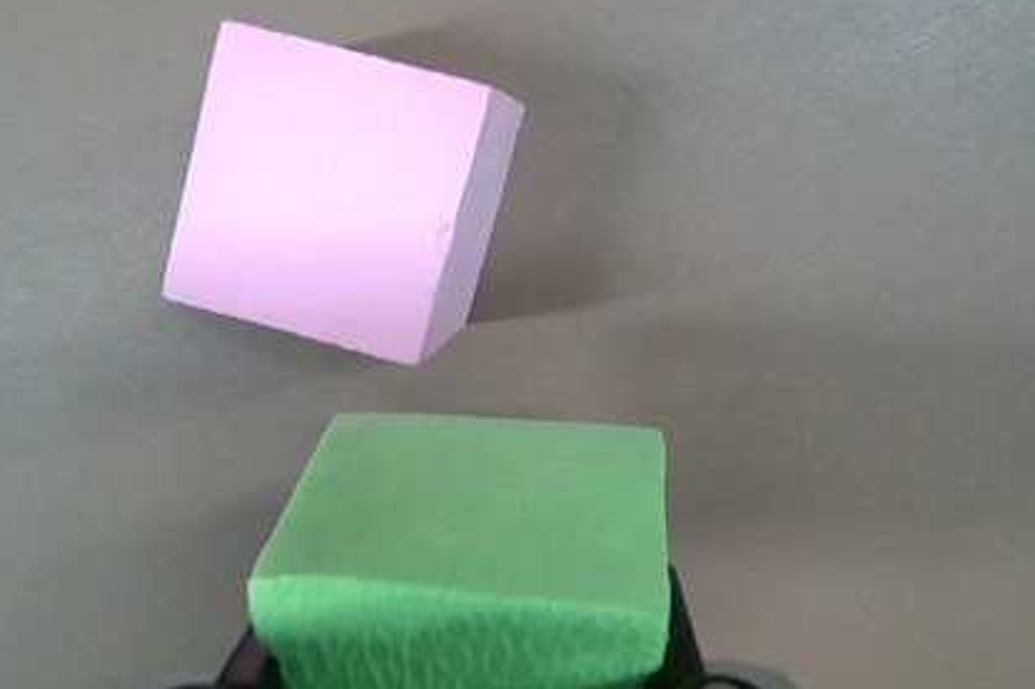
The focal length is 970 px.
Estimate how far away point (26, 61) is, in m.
0.268
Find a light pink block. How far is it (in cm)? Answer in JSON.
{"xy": [350, 171], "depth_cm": 19.9}
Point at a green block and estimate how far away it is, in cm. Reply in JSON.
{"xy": [462, 582], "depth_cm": 12.3}
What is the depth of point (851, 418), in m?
0.252
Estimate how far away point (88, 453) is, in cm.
27.6
